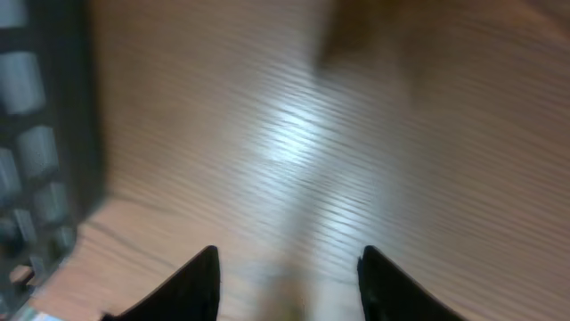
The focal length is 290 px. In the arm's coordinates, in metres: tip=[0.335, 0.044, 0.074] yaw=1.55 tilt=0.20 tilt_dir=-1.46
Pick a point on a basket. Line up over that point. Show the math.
Basket: pixel (40, 134)
Spot straight below the gripper: (315, 154)
Error right in the image ≈ -0.129 m
Error up in the image ≈ 0.019 m
Image right, in the arm's axes = (cos(yaw), sin(yaw)) = (cos(1.55), sin(1.55)) = (0.021, 1.000)
Image up, in the arm's axes = (-sin(yaw), cos(yaw)) = (-1.000, 0.021)
Move = error right * image right + error up * image up = -0.129 * (0.021, 1.000) + 0.019 * (-1.000, 0.021) = (-0.022, -0.129) m
Target = tip + move = (0.335, 0.044) + (-0.022, -0.129) = (0.313, -0.085) m
Length of the move = sqrt((-0.022)^2 + (-0.129)^2) = 0.131 m
Already lined up (within 0.02 m)? 0.131 >= 0.02, so no
